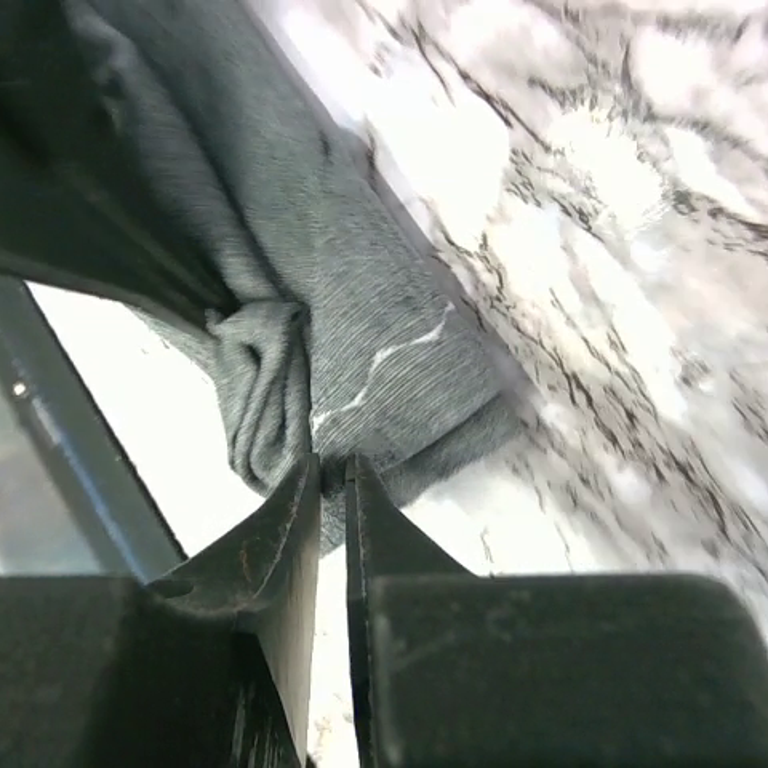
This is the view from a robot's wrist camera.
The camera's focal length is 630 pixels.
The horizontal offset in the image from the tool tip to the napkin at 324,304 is 0.2 cm left.
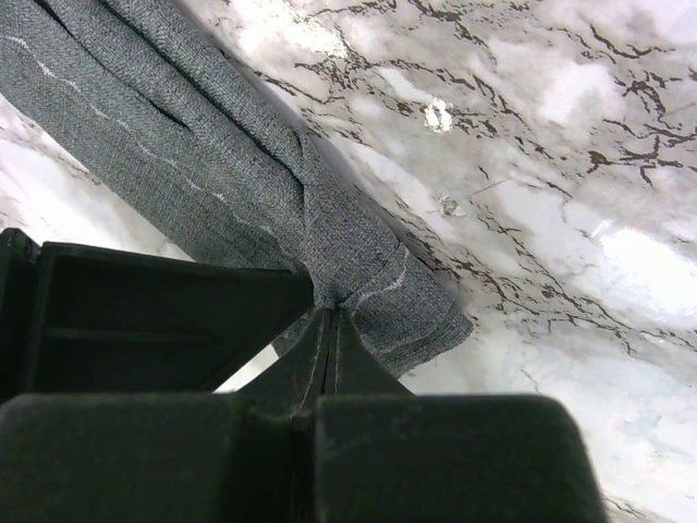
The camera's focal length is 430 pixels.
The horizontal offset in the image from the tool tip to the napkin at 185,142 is 5.5 cm left.
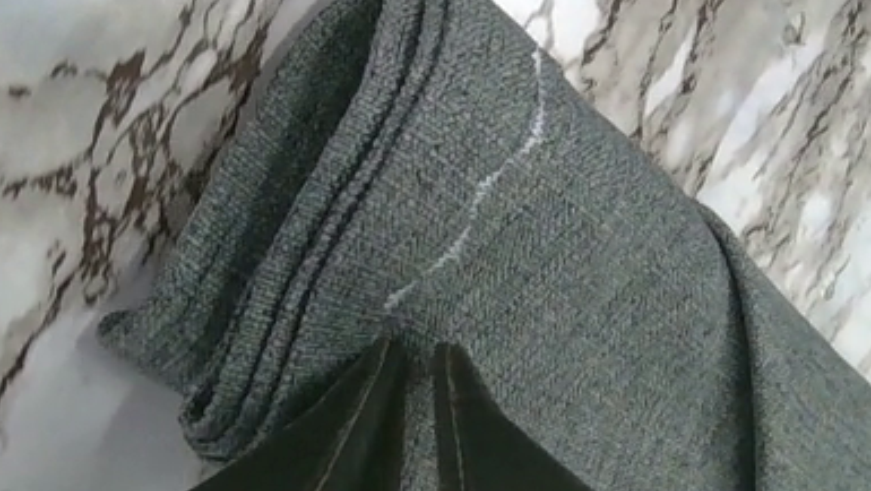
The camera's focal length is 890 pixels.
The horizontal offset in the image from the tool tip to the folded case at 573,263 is 2.9 cm right.
